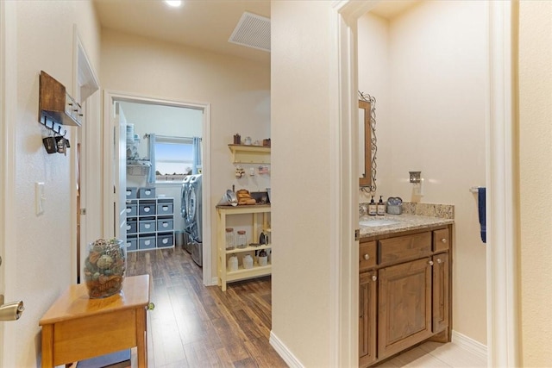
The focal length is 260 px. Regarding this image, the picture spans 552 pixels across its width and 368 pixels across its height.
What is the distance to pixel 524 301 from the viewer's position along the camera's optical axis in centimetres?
66

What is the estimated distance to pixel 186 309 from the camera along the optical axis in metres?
2.46

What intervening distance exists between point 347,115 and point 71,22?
5.59 ft

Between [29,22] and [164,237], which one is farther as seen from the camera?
[164,237]

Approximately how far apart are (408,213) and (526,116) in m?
1.77

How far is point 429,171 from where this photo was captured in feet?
7.09

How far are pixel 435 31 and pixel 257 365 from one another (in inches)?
113

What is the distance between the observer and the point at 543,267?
0.62 metres

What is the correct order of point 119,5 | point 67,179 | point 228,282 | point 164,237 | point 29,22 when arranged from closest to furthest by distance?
point 29,22 < point 67,179 < point 119,5 < point 228,282 < point 164,237

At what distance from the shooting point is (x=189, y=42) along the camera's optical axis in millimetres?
2965

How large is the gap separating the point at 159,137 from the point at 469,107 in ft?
16.7

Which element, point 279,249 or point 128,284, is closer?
point 128,284

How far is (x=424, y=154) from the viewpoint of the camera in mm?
2186

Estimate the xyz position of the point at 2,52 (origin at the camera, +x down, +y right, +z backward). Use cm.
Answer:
(-37, -78, -73)

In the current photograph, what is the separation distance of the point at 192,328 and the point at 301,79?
6.92ft

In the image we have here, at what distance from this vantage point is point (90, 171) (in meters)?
2.39

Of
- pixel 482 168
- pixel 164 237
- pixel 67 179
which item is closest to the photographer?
pixel 67 179

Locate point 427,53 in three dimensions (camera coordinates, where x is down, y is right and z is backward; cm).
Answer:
(-110, 127, -216)

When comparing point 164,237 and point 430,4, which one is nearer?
point 430,4

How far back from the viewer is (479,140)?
183cm

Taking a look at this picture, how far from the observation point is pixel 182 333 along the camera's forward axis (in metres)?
2.07

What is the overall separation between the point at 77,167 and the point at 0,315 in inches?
67.1

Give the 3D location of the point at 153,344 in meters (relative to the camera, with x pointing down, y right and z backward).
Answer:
(1.20, -0.91, -1.92)
